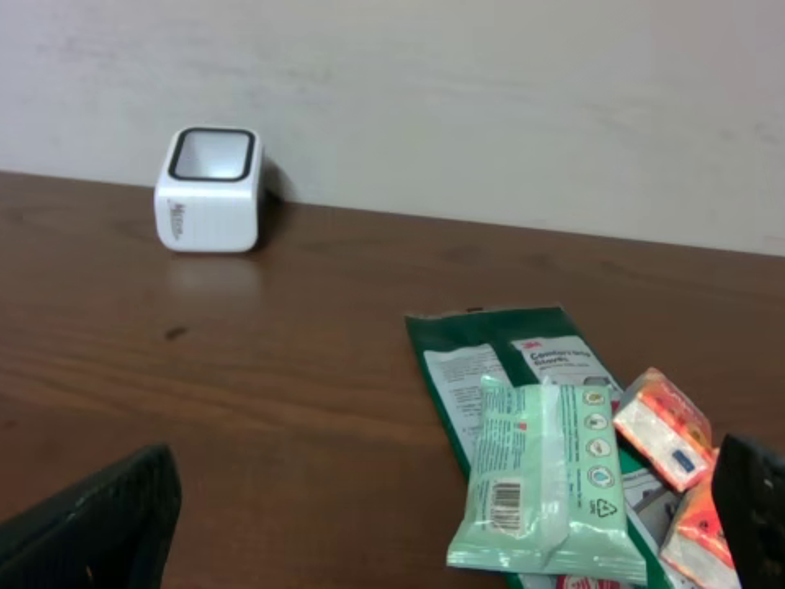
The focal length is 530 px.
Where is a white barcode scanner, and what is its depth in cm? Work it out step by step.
Location: (206, 188)
Opposite edges: (156, 189), (260, 189)
Apparent size = 260 - 156 = 104 px
True size ≈ 8.9 cm
Depth = focal length × true size / apparent size = 530 × 8.9 / 104 = 45.4 cm
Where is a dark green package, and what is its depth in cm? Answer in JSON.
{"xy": [519, 346], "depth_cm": 39.7}
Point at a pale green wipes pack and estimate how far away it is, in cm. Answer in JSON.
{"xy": [545, 517], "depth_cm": 24.2}
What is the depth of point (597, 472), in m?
0.258
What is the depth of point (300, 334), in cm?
40.2
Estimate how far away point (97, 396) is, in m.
0.327
